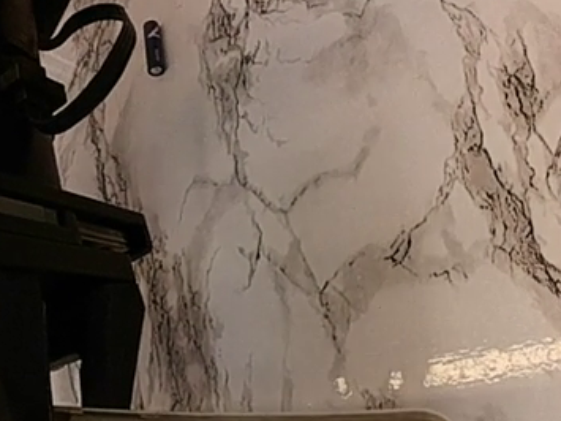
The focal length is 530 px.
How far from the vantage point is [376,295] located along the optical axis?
7.96 inches

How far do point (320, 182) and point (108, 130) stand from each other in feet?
0.573

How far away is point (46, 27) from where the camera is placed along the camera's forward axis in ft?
0.614

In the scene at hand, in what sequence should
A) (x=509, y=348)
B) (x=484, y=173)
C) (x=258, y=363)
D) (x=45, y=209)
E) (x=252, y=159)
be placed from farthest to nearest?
(x=252, y=159) → (x=258, y=363) → (x=484, y=173) → (x=509, y=348) → (x=45, y=209)

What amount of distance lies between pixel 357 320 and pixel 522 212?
2.98 inches

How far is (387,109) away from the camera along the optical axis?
0.721 ft

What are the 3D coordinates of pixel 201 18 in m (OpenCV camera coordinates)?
(-0.049, -0.118, 0.311)

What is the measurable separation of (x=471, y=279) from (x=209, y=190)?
0.460 feet

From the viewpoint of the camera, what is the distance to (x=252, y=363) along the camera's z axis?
0.229 metres

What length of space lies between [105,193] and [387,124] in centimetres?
18.8

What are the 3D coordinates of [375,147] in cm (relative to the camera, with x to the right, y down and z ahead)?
(3.9, -2.6, 21.9)

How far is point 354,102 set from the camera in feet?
0.756

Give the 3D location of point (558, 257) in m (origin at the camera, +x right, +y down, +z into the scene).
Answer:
(0.095, 0.015, 0.166)

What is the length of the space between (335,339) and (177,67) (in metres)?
0.192

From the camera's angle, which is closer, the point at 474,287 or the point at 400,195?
the point at 474,287

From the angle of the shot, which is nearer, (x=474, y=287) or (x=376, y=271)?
(x=474, y=287)

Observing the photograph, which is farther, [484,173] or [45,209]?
[484,173]

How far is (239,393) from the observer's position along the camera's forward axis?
0.751 feet

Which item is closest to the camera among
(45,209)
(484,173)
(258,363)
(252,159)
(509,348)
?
(45,209)

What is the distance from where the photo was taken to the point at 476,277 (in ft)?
0.595

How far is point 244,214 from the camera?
252mm

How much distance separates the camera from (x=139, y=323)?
15.4 centimetres
